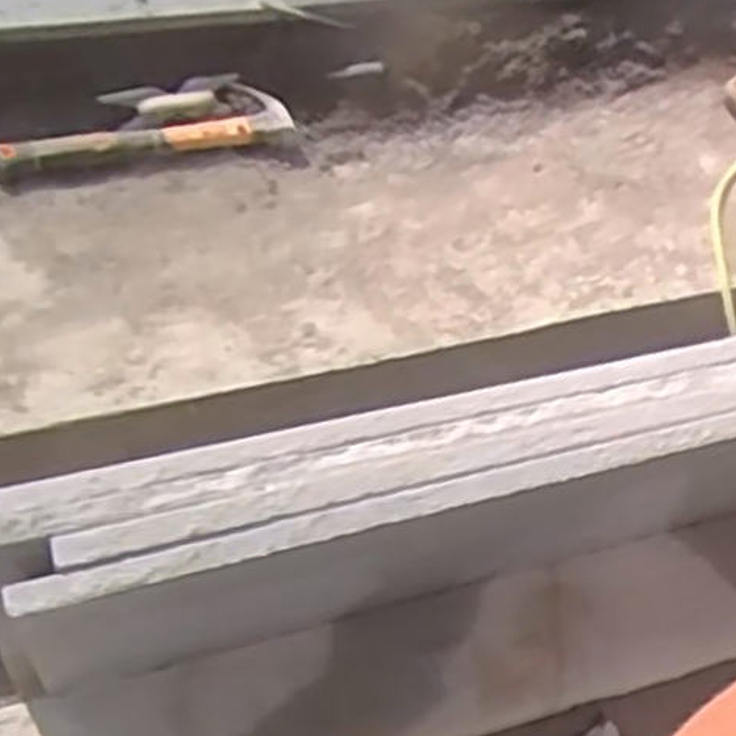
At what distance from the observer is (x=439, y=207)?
4.124 ft

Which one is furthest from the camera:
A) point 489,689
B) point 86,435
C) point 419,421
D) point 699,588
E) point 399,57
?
point 399,57

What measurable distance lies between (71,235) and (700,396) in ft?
2.288

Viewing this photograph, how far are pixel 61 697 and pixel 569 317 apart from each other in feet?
2.100

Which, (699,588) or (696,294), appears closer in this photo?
(699,588)

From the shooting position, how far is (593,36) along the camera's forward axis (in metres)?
1.425

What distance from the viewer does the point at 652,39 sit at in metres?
1.443

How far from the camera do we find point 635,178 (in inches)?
51.87

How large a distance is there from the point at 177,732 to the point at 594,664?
1.045ft

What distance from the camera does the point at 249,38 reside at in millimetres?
1277

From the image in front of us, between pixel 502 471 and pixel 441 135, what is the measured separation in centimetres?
76.8

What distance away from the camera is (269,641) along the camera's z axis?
0.823 metres

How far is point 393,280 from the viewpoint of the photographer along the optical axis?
1173mm

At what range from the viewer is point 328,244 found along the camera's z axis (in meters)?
1.200

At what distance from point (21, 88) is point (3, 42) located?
4.7 cm

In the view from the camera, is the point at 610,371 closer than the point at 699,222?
Yes

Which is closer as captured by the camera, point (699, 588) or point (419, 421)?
point (419, 421)

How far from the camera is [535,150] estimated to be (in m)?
1.340

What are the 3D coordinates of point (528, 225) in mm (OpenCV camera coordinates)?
(181, -160, 1247)

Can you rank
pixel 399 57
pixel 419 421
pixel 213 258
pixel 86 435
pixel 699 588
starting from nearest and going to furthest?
pixel 419 421 → pixel 699 588 → pixel 86 435 → pixel 213 258 → pixel 399 57

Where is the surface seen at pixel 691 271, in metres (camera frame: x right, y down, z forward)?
(0.361, -0.108, 1.226)

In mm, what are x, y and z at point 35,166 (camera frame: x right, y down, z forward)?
(-349, -211, 1196)

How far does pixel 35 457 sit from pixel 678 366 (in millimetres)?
596
